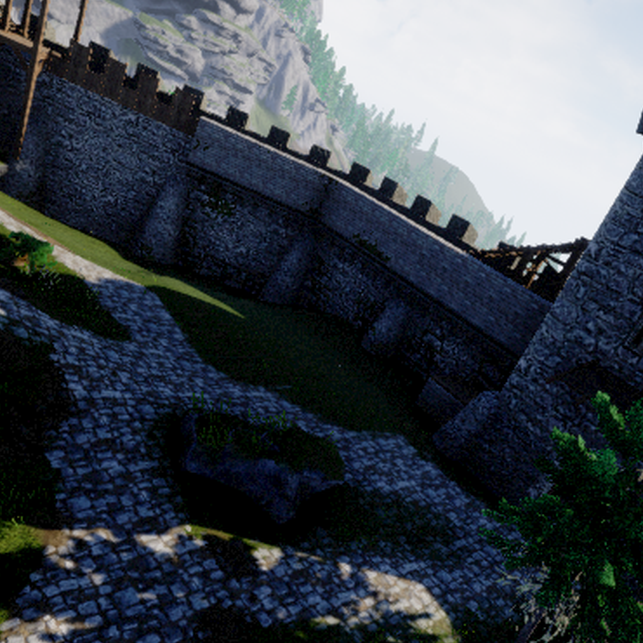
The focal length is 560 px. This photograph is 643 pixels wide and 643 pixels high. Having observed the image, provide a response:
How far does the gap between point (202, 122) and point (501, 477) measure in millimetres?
25083

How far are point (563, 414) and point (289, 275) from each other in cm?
1915

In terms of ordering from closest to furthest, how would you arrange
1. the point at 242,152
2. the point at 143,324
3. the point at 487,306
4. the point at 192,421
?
the point at 192,421 → the point at 143,324 → the point at 487,306 → the point at 242,152

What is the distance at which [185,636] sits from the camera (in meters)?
11.1

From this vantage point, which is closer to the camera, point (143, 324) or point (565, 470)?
point (565, 470)

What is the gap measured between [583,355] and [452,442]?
6.16m

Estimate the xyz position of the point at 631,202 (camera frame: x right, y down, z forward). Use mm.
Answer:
(10614, -4038, 18494)

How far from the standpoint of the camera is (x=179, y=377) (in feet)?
63.4

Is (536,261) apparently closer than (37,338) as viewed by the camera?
No

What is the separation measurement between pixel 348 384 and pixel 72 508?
44.5 feet

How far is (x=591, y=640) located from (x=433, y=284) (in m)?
18.9

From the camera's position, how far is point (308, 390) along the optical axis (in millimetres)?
22459

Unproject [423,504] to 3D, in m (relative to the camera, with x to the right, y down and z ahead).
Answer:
(3.52, 6.31, 18.56)

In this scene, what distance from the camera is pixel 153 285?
26272mm

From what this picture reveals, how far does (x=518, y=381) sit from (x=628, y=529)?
11.4 metres

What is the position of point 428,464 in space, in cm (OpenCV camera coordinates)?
(414, 553, 2084)

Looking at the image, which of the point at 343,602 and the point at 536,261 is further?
the point at 536,261

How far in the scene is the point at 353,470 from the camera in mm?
18820

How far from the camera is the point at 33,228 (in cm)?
2767

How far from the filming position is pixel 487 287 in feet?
84.0

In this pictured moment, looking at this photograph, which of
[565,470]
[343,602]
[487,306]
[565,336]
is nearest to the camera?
[565,470]

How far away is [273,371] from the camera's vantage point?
22.8 meters

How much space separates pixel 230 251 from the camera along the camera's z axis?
35668mm
